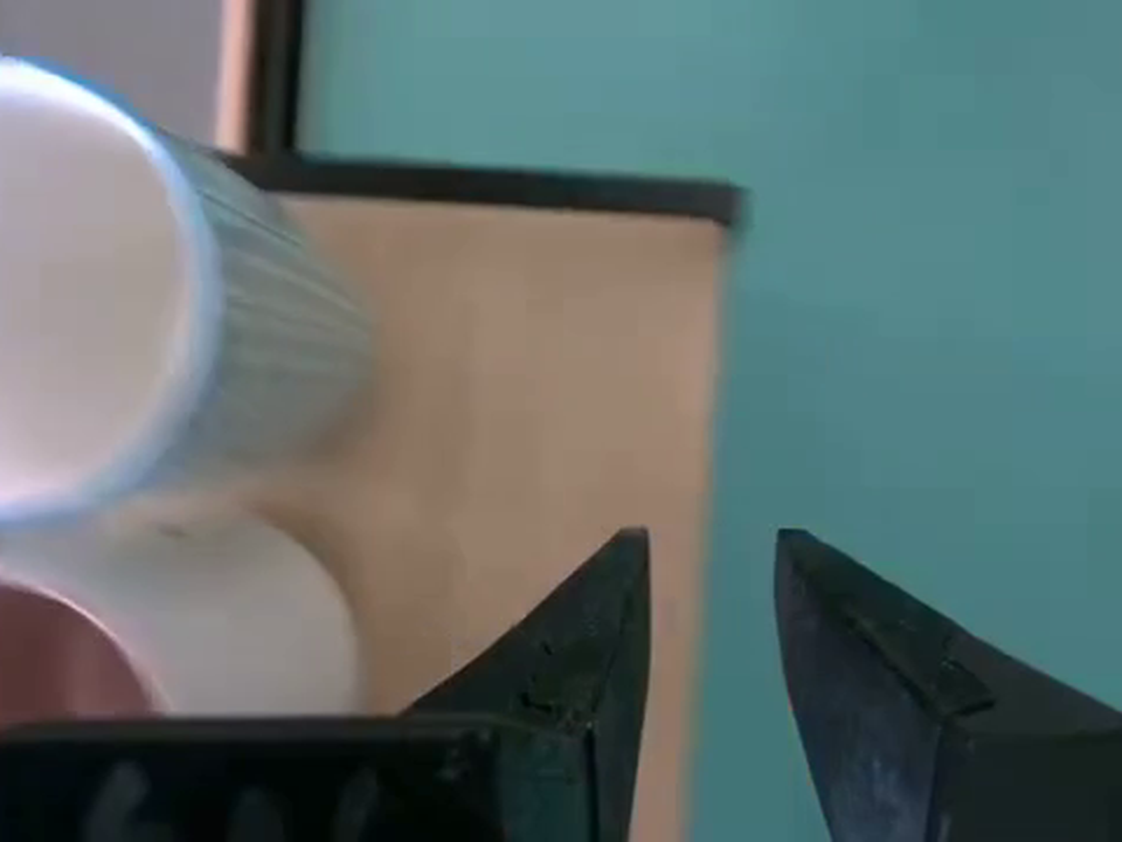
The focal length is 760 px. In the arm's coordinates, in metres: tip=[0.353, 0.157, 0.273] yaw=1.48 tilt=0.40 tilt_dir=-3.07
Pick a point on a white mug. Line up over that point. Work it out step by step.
White mug: at (132, 335)
Spot straight below the gripper: (707, 509)
Gap right in the image: about -0.101 m
Gap up in the image: about 0.037 m
Image right, in the arm's axes = (cos(yaw), sin(yaw)) = (cos(1.48), sin(1.48)) = (0.091, 0.996)
Image up, in the arm's axes = (-sin(yaw), cos(yaw)) = (-0.996, 0.091)
Move = gap right * image right + gap up * image up = -0.101 * (0.091, 0.996) + 0.037 * (-0.996, 0.091) = (-0.046, -0.097) m
Goal = tip + move = (0.353, 0.157) + (-0.046, -0.097) = (0.307, 0.060) m
Length of the move = sqrt((-0.046)^2 + (-0.097)^2) = 0.107 m
Already lined up (within 0.02 m)? 0.107 >= 0.02, so no
